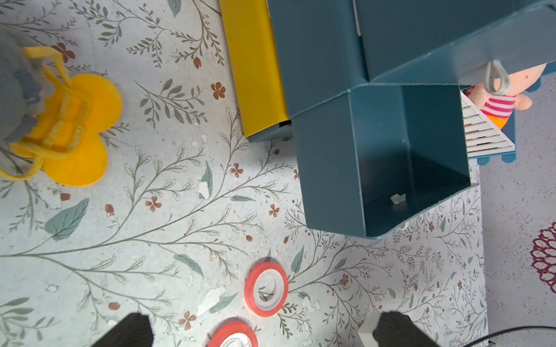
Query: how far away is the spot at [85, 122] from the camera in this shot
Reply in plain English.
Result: About 18.7 centimetres from the camera.
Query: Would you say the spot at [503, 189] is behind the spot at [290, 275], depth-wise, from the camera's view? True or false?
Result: True.
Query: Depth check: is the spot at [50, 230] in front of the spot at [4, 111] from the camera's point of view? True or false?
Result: False.
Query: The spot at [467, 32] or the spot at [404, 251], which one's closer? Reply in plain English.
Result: The spot at [467, 32].
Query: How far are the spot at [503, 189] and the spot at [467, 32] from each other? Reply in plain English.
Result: About 75.7 centimetres apart.
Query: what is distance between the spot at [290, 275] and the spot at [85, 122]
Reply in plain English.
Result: 23.7 centimetres
